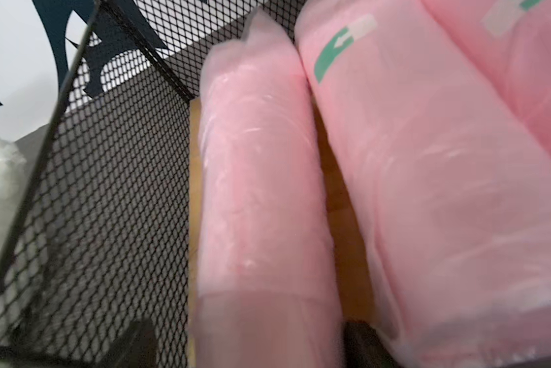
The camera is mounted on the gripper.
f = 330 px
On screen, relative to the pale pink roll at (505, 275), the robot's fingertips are lower.
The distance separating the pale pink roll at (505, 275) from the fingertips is 6.4 cm.
